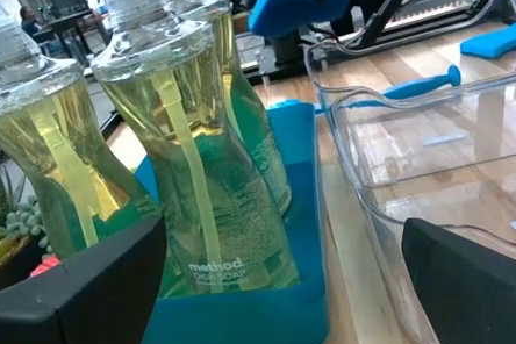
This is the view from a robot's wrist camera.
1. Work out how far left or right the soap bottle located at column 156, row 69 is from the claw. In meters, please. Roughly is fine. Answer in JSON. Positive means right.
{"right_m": -0.06}
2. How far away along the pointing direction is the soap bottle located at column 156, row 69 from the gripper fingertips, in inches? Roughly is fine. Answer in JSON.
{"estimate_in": 3}
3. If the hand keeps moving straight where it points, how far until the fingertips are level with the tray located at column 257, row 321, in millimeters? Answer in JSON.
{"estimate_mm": 90}
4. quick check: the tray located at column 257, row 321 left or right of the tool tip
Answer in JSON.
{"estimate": "left"}
